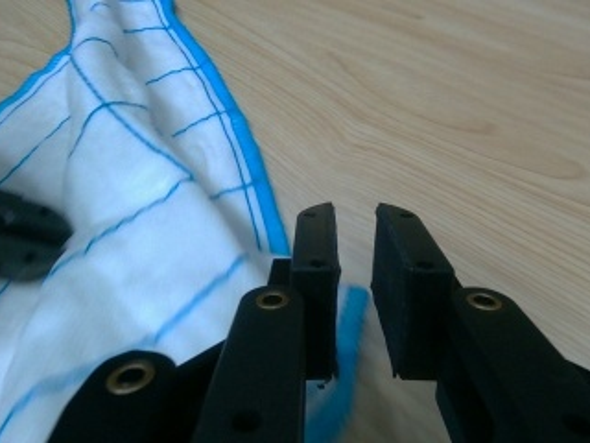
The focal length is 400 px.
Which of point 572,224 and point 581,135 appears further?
point 581,135

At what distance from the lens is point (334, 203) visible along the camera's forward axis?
6.63 inches

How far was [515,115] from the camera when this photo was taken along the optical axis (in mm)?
185

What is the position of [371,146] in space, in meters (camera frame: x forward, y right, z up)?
(0.183, 0.035, 0.034)

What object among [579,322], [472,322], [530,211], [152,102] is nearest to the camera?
[472,322]

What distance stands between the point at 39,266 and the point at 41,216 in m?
0.02

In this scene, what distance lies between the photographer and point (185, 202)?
160 millimetres

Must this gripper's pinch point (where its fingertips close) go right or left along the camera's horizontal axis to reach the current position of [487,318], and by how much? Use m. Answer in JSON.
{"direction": "right", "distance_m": 0.018}

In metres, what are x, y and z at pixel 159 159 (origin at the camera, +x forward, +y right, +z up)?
(0.169, -0.056, 0.026)

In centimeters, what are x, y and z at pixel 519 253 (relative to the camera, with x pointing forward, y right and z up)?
(14.8, 8.5, -1.2)

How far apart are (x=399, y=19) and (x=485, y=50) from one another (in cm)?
5.5

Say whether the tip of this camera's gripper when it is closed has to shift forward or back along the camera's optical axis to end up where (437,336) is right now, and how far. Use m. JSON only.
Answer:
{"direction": "back", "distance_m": 0.036}

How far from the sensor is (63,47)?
9.87 inches

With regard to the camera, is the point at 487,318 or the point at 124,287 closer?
the point at 487,318

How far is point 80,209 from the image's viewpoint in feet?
0.56

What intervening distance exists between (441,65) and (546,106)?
5.6 cm

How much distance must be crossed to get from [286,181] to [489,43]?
143 mm

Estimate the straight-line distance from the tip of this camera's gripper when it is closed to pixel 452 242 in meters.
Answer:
0.06

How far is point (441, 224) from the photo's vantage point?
0.519ft

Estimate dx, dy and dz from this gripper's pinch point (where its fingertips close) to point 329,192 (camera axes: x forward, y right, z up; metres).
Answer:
(0.060, 0.000, 0.019)

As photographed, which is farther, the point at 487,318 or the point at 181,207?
the point at 181,207

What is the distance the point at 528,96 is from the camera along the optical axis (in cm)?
19.1

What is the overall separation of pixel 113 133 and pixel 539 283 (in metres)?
0.18

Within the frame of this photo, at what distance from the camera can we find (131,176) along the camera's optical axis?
168 millimetres

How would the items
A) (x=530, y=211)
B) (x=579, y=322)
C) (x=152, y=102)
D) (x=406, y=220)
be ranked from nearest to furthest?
(x=406, y=220) < (x=579, y=322) < (x=530, y=211) < (x=152, y=102)

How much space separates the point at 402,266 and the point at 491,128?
0.450 ft

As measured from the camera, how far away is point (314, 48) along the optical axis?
0.23 m
